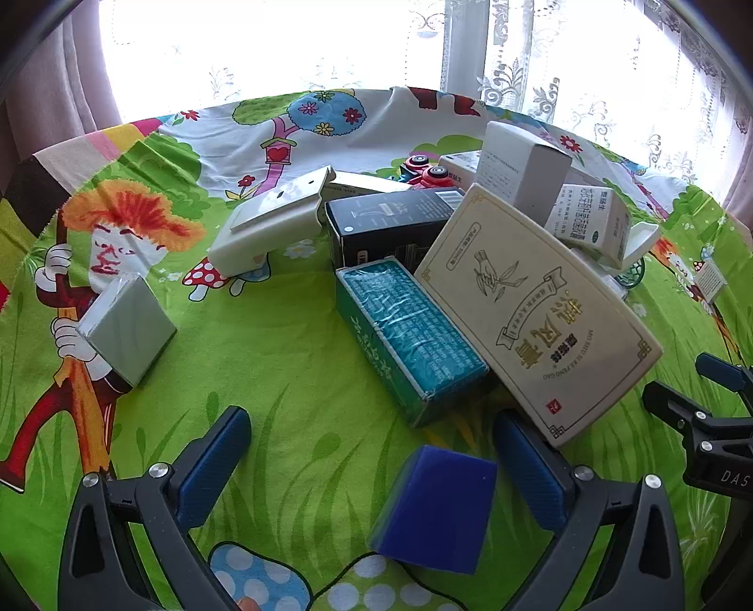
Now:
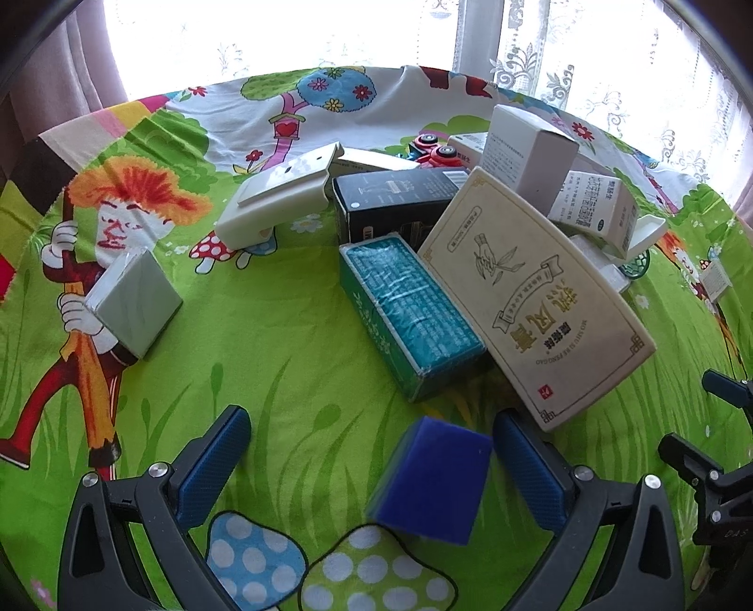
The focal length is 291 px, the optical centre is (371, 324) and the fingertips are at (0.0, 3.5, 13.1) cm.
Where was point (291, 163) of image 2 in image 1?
[283, 188]
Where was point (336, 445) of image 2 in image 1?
[337, 474]
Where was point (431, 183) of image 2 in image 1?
[424, 204]
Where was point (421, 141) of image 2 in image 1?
[412, 162]
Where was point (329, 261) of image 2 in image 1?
[324, 286]
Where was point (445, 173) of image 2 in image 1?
[437, 194]
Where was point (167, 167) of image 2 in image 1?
[160, 192]
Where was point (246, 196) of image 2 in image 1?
[239, 222]
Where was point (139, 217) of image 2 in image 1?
[132, 243]
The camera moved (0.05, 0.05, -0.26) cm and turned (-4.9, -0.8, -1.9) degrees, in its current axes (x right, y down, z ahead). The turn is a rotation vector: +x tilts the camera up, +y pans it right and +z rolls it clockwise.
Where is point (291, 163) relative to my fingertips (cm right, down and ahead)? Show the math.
Match in image 1: (283, 188)
Lens distortion: too large to triangulate
Estimated depth ≈ 15.2 cm
Right of the camera ≈ -4.9 cm
Down from the camera ≈ -9.8 cm
From the fingertips = (right, down, depth) - fingertips = (-4.9, -9.8, 15.2) - (0.0, 3.5, 13.1) = (-4.9, -13.3, 2.1) cm
Between the fingers? no
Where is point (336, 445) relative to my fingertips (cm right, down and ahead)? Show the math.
Match in image 1: (337, 474)
Lens distortion: too large to triangulate
Estimated depth ≈ 10.6 cm
Right of the camera ≈ -1.4 cm
Down from the camera ≈ 4.7 cm
From the fingertips = (right, down, depth) - fingertips = (-1.4, 4.7, 10.6) - (0.0, 3.5, 13.1) = (-1.4, 1.2, -2.5) cm
Between the fingers? maybe
